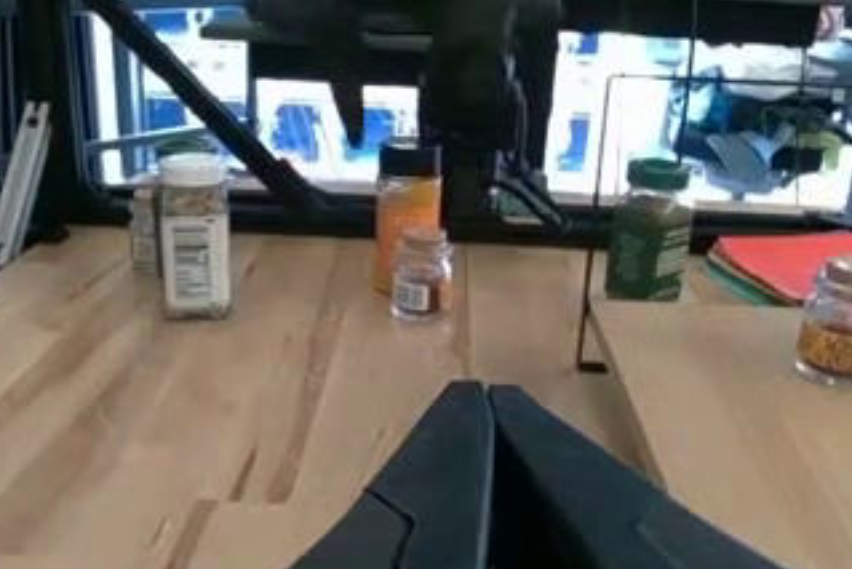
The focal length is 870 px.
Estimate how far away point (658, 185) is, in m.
0.599
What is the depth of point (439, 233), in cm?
60.0
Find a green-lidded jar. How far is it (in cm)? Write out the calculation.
Location: (653, 215)
Endpoints: (615, 225), (689, 234)
Apparent size = √((689 − 615)² + (234 − 225)²) = 75 px
Actual size ≈ 5.1 cm
Distance from the camera = focal length × actual size / apparent size = 870 × 5.1 / 75 = 59.2 cm
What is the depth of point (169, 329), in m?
0.575
